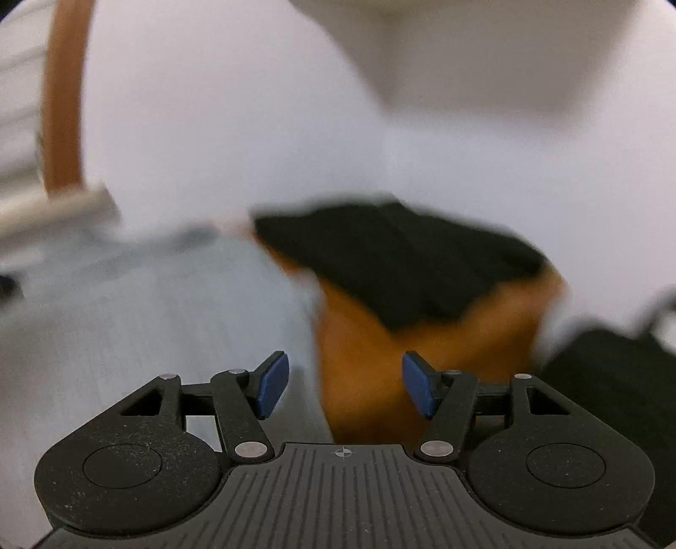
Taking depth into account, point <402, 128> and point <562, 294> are 43.0 cm apart.
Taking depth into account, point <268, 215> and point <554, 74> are 51.6 cm apart.
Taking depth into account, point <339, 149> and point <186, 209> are 30.5 cm apart.
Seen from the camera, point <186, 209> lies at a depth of 46.3 cm.
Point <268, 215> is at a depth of 53.8 cm.
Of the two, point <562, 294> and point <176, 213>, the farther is point <176, 213>.
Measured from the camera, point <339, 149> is 56.3 cm away.
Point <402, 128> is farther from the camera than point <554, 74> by 29.4 cm.
